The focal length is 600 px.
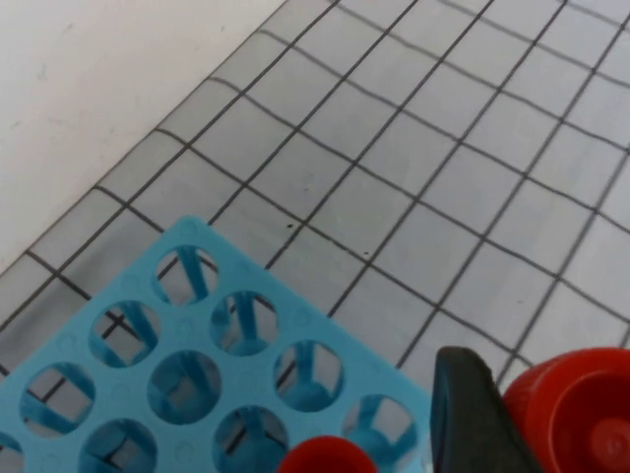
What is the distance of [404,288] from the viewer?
0.295 metres

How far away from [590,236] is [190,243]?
203 millimetres

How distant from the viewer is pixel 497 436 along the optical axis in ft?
0.265

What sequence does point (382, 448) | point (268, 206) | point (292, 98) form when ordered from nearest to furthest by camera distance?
point (382, 448) < point (268, 206) < point (292, 98)

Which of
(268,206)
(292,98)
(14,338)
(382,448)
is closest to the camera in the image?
(382,448)

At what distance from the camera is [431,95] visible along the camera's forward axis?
0.362 meters

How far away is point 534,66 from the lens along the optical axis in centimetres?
37.5

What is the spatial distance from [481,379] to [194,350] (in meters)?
0.140

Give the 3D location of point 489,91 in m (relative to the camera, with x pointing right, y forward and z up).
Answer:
(0.104, 0.364, 0.091)

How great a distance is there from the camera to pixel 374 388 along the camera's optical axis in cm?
21.4

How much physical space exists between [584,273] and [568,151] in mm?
79

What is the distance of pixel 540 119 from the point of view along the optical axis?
0.353 metres

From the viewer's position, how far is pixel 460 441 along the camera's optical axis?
79mm

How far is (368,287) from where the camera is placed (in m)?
0.295

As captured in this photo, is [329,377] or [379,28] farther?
[379,28]

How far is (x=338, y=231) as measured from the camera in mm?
311

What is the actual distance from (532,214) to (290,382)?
0.155 meters

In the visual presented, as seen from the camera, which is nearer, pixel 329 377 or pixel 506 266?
pixel 329 377

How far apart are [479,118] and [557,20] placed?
107 mm

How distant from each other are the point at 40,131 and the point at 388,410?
0.660 ft

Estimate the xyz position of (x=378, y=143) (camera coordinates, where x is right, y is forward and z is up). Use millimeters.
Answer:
(35, 341, 57)

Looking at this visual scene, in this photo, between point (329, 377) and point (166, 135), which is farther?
point (166, 135)

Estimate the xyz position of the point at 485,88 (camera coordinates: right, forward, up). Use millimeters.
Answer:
(102, 365, 94)
